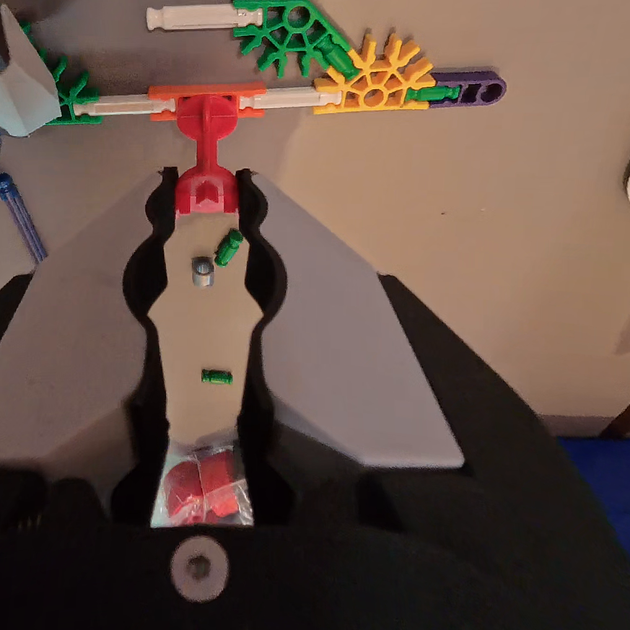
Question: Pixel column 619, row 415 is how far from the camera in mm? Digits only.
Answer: 415

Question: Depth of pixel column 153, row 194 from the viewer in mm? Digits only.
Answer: 109

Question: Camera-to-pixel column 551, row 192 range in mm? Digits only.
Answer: 218

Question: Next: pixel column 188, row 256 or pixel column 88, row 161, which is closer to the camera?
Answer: pixel column 88, row 161

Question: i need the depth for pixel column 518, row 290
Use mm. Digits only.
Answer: 272

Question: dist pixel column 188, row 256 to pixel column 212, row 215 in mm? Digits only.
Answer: 27

